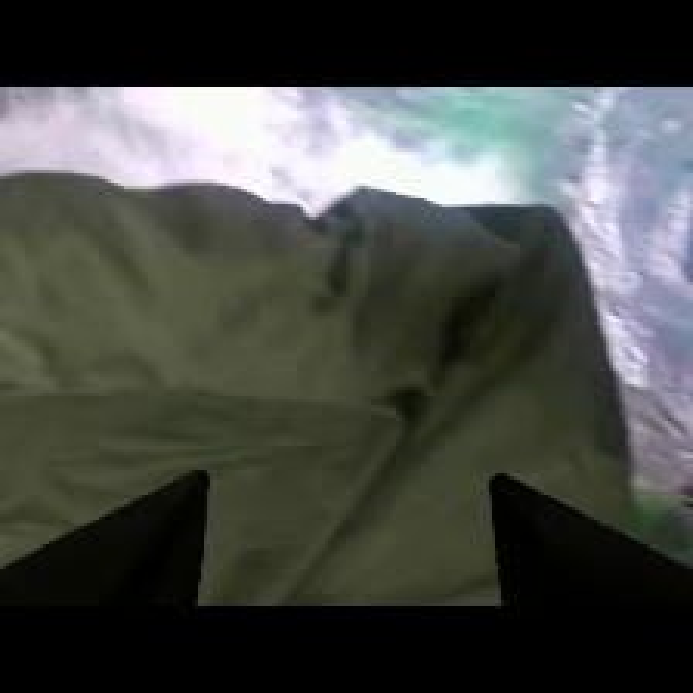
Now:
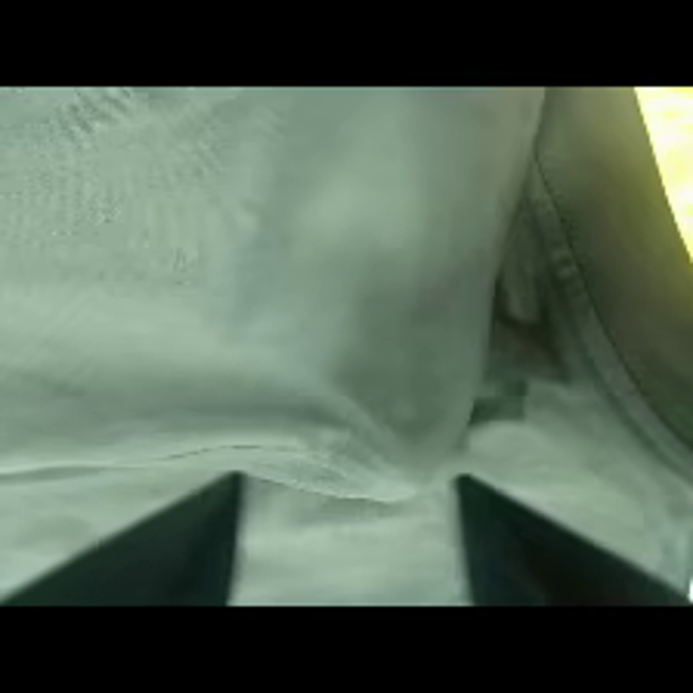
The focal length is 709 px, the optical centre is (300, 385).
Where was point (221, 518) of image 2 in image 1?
on the gripper
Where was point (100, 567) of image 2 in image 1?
on the gripper
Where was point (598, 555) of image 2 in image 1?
on the gripper
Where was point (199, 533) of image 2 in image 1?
on the gripper
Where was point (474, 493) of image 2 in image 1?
on the gripper
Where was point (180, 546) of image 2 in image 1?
on the gripper
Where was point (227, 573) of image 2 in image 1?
on the gripper
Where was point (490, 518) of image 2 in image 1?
on the gripper
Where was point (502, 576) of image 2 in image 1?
on the gripper
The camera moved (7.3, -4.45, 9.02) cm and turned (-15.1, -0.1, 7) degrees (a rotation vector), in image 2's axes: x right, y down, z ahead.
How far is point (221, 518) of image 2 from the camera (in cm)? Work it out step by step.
Same point in image 1: it moves with the camera, so can't triangulate
Estimated depth ≈ 14.6 cm
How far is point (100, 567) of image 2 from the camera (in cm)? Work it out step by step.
Same point in image 1: it moves with the camera, so can't triangulate
Estimated depth ≈ 11.3 cm
